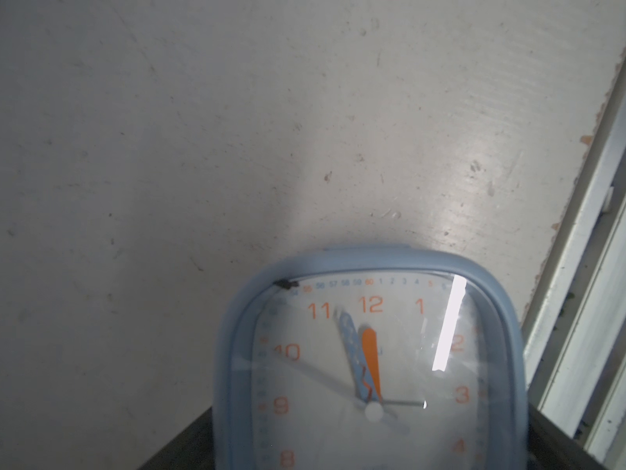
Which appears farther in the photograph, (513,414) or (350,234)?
(350,234)

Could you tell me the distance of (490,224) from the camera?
0.10 metres

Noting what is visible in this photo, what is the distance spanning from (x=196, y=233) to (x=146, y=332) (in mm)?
46

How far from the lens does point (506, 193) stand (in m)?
0.10

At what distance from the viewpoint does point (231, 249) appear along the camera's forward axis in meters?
0.11

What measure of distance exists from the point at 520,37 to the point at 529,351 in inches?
4.72

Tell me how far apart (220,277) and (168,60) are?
0.260 feet

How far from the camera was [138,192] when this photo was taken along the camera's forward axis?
114 millimetres

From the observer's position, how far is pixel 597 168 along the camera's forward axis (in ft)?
0.30

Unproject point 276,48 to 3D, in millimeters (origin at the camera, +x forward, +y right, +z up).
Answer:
(102, -12, 65)

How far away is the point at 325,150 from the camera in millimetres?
104

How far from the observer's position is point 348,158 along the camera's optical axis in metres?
0.10

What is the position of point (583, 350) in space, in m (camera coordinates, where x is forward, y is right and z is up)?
(0.100, 0.120, -0.048)

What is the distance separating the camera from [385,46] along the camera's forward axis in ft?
0.32

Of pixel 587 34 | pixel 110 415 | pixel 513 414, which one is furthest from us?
pixel 110 415

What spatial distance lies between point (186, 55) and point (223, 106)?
0.02m

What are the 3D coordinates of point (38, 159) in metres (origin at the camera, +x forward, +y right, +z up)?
(0.117, -0.104, 0.027)

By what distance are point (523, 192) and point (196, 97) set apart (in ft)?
0.44

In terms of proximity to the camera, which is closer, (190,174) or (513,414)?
(513,414)

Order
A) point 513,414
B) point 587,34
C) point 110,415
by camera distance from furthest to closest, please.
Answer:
point 110,415, point 587,34, point 513,414

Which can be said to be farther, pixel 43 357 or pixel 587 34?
pixel 43 357

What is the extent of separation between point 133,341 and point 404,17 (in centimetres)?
16.3

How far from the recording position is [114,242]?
117mm
